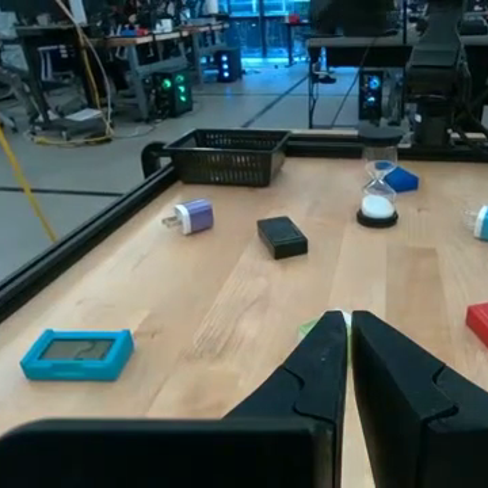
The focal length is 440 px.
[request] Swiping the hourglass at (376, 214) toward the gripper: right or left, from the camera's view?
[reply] left
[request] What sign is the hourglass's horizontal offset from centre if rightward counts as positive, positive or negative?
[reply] positive
